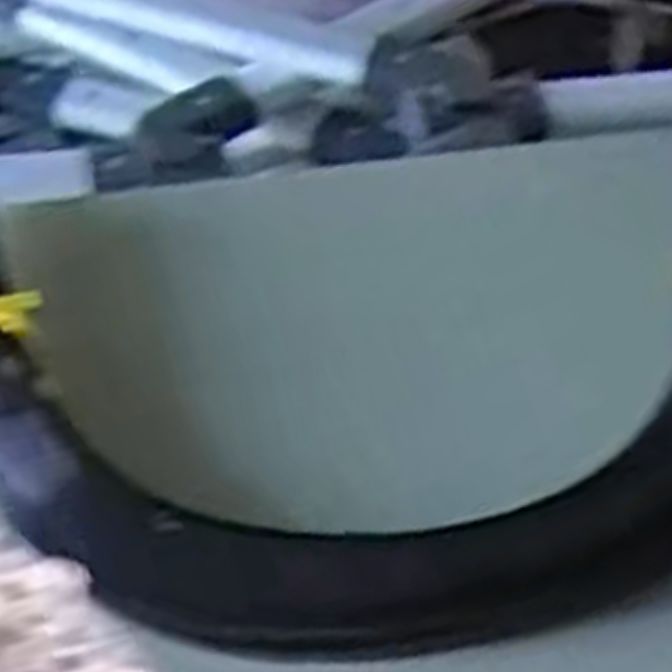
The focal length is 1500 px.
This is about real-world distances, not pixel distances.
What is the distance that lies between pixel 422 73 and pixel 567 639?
19.36 inches

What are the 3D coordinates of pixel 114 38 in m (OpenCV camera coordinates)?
(-0.169, -0.230, 1.176)

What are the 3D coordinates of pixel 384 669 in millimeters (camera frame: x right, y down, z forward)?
(23, 156, 707)

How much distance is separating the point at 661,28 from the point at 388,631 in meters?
0.682

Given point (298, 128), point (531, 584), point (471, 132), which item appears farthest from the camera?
point (298, 128)

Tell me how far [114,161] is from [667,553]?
52.4 centimetres

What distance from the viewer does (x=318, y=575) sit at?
702mm

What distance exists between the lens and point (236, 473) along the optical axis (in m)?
0.897

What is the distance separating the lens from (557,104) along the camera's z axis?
101.0 centimetres

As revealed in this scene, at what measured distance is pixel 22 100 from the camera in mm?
1246

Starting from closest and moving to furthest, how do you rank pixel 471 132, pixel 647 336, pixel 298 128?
pixel 647 336
pixel 471 132
pixel 298 128

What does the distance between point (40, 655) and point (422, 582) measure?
426 mm

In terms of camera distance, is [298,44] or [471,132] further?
[298,44]

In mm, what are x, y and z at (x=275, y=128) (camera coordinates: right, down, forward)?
(-43, -149, 1083)

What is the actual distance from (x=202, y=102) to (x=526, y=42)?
10.71 inches

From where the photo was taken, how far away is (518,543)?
0.698 m

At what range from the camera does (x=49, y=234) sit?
87.2cm

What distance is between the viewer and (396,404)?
89.0 centimetres

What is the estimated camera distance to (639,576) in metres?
0.701

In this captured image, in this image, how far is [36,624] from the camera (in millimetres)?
295

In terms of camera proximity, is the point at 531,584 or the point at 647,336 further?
the point at 647,336

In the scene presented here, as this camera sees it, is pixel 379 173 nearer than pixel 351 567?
No

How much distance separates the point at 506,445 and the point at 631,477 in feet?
0.626
